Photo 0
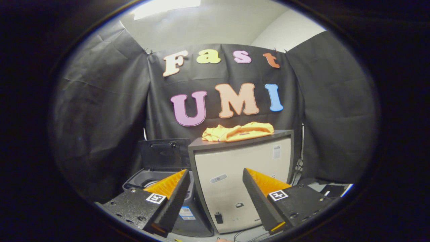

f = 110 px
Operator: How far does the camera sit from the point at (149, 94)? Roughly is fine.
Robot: around 80 cm
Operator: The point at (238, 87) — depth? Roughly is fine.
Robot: around 82 cm
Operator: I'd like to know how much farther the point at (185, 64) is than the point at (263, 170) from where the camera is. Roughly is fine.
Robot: around 47 cm
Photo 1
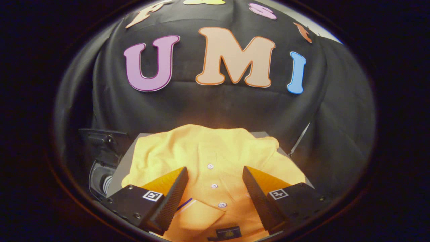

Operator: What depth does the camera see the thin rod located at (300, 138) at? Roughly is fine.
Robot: around 79 cm
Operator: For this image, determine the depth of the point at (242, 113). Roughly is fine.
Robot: around 51 cm
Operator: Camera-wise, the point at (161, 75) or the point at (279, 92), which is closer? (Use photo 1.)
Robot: the point at (161, 75)
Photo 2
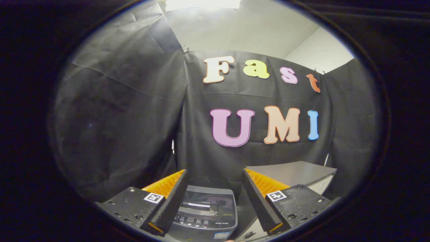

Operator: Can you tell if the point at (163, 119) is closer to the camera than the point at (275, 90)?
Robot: yes
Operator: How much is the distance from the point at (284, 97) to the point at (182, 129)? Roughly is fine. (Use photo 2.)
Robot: around 79 cm
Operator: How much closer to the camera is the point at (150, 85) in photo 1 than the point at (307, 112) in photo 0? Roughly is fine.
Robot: 46 cm
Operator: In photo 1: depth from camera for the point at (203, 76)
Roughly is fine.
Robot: around 38 cm
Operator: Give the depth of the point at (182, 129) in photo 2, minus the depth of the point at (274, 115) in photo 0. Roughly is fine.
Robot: -17 cm
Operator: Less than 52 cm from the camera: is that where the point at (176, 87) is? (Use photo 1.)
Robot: yes
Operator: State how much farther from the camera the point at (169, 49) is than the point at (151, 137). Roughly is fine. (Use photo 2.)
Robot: around 10 cm
